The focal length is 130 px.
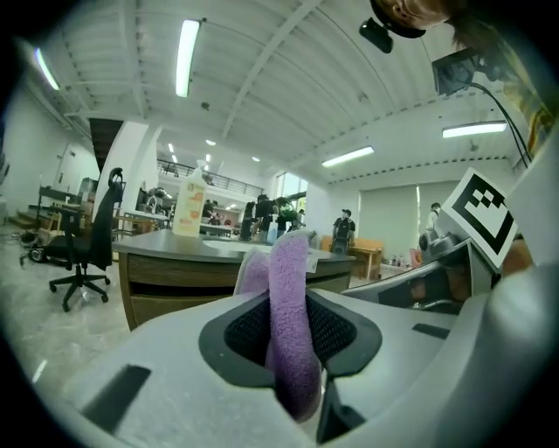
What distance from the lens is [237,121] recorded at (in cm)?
218.6

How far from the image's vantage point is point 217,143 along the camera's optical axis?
8.273ft

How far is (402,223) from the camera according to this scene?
2847 millimetres

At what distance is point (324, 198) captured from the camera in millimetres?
4855

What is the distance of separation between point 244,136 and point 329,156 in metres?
2.119

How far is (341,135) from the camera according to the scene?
7.330 feet

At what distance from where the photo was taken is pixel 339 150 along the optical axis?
2.722m

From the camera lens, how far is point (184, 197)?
412 mm

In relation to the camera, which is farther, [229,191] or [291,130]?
[229,191]

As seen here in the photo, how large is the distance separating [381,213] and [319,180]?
226.2 centimetres

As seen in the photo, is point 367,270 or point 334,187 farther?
point 334,187

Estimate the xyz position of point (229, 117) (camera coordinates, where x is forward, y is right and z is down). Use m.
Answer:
(1.922, -1.014, -1.932)

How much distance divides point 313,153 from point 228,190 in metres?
3.079

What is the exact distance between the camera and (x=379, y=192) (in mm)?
3447

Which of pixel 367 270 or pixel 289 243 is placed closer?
pixel 289 243

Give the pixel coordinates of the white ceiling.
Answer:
(288, 88)

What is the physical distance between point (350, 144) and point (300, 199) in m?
2.825

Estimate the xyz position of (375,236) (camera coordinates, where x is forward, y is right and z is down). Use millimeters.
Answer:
(3419, 2638, 385)
